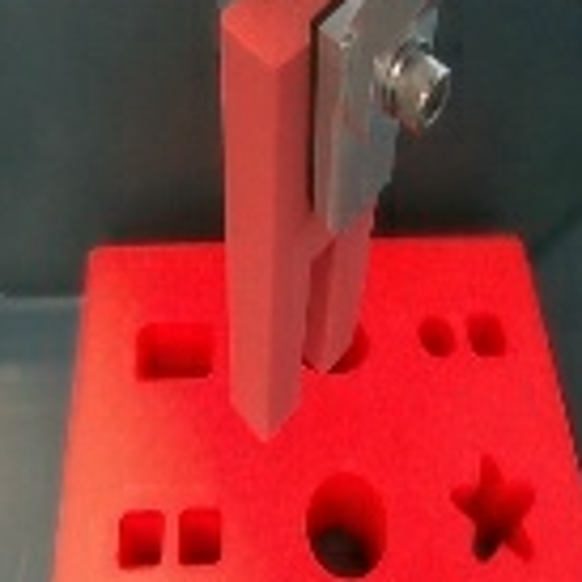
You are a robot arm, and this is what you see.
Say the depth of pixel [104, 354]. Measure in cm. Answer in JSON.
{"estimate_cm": 31.6}
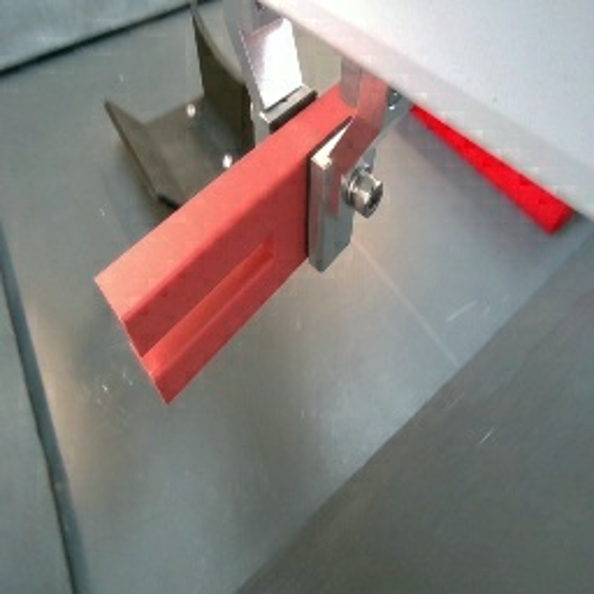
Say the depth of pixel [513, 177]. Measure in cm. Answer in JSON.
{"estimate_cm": 32.0}
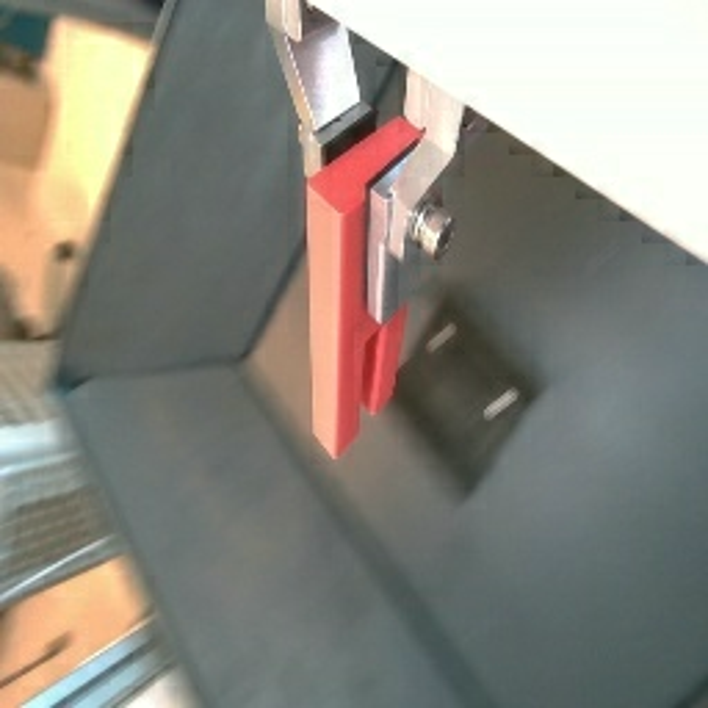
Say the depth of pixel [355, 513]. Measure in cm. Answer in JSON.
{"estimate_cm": 50.4}
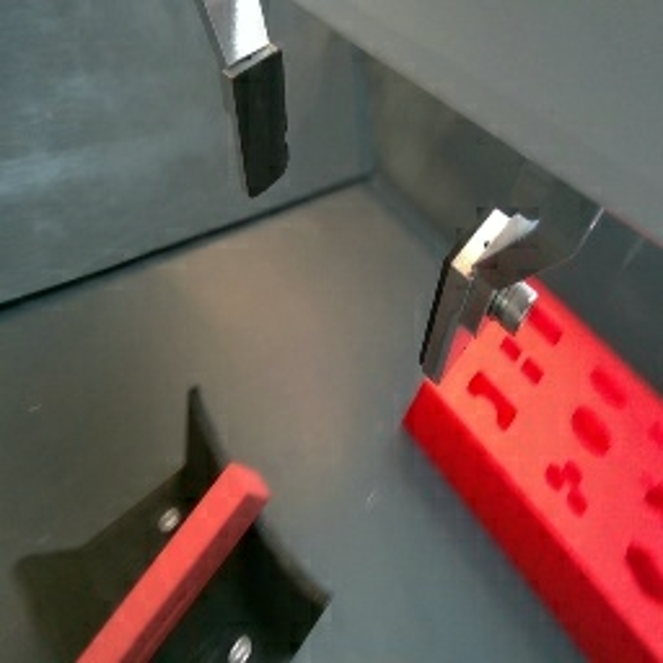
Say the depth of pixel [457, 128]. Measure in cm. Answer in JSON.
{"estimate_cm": 53.1}
